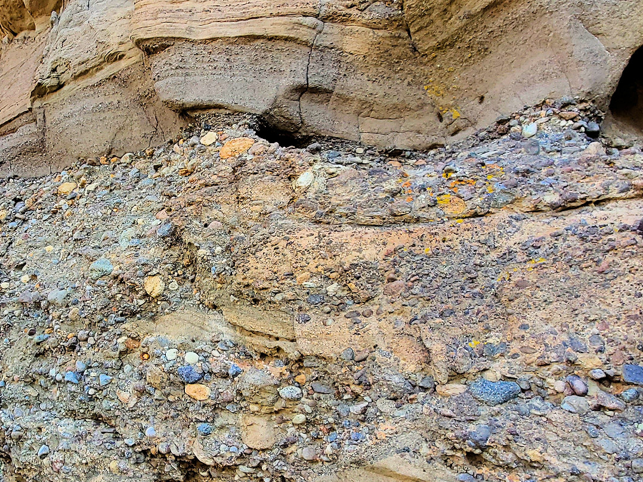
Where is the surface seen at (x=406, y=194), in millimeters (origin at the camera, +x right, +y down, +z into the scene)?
(405, -221, 2612)

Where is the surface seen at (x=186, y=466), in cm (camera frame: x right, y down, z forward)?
(-63, 106, 244)

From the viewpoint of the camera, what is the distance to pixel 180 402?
2475 mm

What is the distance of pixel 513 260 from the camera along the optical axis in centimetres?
227

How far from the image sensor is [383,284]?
239 centimetres

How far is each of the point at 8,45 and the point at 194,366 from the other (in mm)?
4003

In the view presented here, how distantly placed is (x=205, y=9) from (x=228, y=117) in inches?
27.7

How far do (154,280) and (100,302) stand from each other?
0.34 metres

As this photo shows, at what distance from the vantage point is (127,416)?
2563 millimetres

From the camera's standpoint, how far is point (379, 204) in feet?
8.53

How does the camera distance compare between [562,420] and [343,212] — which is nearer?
[562,420]

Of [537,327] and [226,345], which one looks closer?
[537,327]

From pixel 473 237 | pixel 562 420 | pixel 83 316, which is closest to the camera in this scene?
pixel 562 420

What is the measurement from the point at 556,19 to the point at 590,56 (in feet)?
0.84

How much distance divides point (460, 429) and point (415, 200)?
3.51 ft

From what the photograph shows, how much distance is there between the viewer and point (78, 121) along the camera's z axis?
362 cm

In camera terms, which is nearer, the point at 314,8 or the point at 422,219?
the point at 422,219

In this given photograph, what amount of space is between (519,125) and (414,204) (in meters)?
0.73

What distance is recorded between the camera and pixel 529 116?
9.18ft

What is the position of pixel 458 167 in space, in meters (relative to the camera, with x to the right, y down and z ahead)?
(0.66, -0.35, 2.67)

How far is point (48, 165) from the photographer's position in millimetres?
3742

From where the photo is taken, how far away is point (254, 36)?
3145 millimetres

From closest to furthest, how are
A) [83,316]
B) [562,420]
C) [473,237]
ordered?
[562,420] → [473,237] → [83,316]
